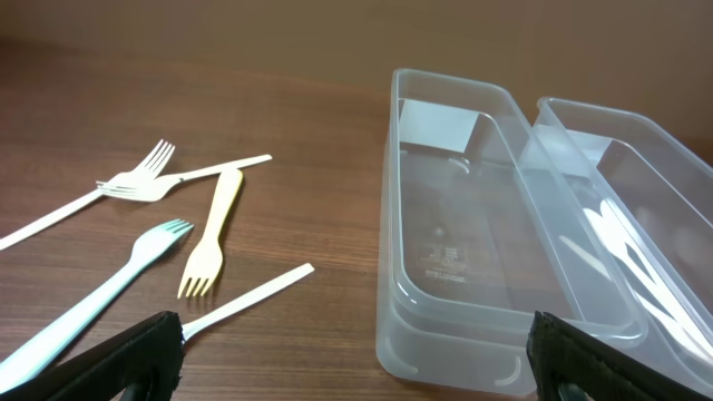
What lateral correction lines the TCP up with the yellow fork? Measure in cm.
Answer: 11.9 centimetres to the left.
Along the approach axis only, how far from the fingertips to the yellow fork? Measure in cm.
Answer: 18.5 centimetres.
